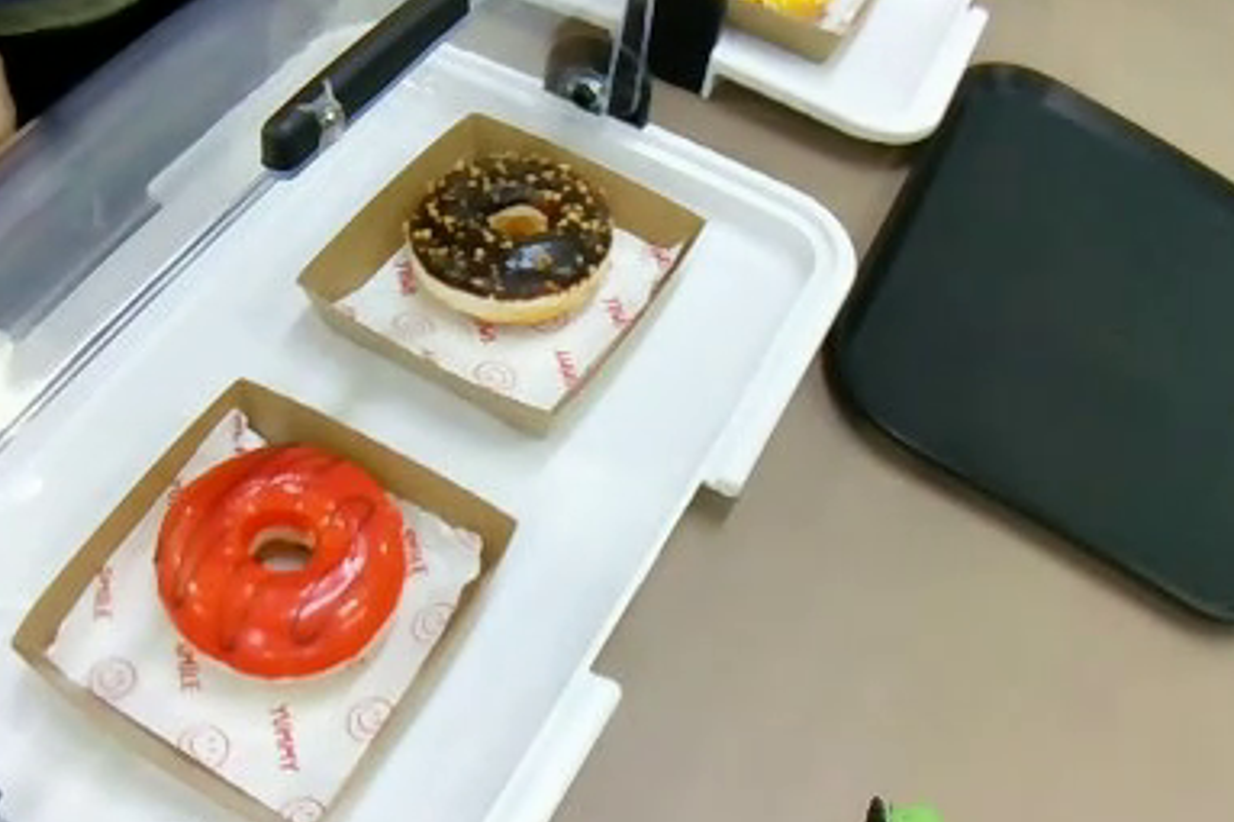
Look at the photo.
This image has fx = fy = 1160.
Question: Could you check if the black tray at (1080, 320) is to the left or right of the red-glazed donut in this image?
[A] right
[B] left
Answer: A

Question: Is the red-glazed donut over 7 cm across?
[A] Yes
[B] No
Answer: A

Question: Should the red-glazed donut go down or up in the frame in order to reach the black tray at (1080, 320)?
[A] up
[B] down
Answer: A

